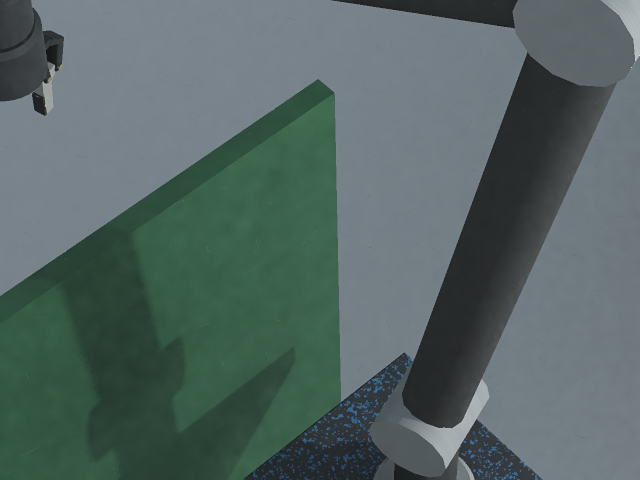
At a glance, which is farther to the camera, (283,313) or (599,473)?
(599,473)

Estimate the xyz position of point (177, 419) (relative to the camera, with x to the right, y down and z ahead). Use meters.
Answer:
(-0.129, 0.163, 1.477)

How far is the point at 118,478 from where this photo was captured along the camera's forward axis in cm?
146.9

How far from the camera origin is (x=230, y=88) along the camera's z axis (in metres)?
2.566

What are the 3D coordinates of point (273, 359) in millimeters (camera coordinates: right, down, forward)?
(-44, 113, 1536)

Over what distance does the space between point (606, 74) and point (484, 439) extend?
0.662 m

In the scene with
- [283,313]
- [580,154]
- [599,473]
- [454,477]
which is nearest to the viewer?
[580,154]

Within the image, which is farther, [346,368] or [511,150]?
[346,368]

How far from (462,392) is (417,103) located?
4.637 ft

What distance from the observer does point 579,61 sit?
2.664 ft

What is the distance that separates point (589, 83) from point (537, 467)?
1409 mm

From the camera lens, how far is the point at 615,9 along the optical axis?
2.539 ft

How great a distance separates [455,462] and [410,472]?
0.120ft

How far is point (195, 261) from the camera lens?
132.2cm

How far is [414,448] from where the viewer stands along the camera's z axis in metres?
1.226

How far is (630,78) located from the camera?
2560mm

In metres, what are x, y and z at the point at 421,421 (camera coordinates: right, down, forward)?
(0.076, 0.135, 1.211)

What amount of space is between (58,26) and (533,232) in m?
1.799

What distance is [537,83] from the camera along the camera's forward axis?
2.828 ft

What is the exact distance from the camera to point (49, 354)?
49.52 inches

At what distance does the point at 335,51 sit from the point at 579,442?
782 mm

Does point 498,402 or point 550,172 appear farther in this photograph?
point 498,402

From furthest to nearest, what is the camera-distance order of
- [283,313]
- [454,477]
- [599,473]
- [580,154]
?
[599,473] → [283,313] → [454,477] → [580,154]
